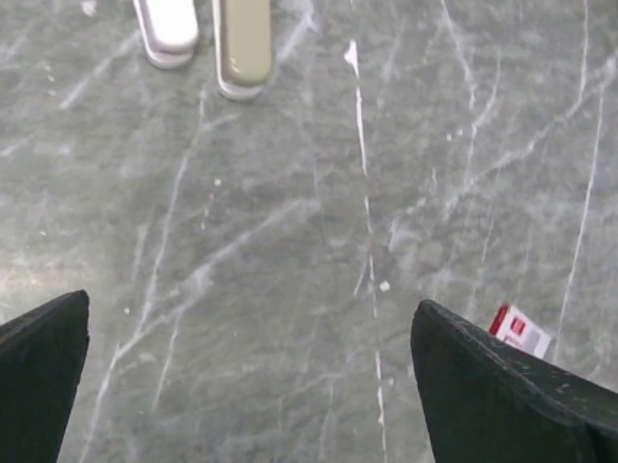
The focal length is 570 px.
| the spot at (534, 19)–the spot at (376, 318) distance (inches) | 11.0 |
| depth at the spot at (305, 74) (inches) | 15.2 |
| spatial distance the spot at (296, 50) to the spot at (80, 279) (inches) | 8.1 |
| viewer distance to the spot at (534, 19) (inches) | 18.3 |
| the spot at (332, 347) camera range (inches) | 14.1 |
